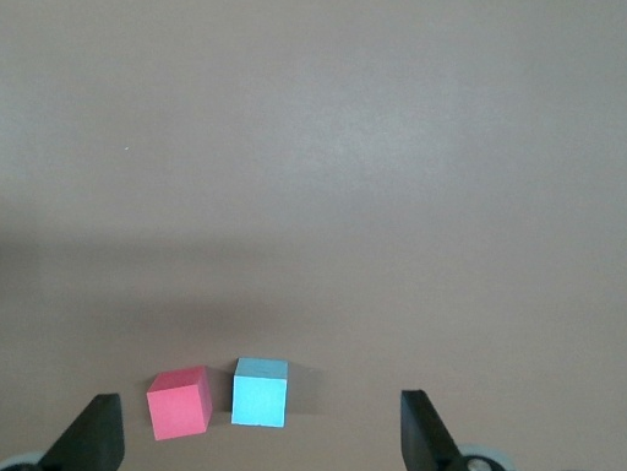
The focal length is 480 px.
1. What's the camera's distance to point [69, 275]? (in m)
Approximately 0.573 meters
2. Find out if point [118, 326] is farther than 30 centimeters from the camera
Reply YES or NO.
YES
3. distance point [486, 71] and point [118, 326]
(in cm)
Approximately 55.1 centimeters
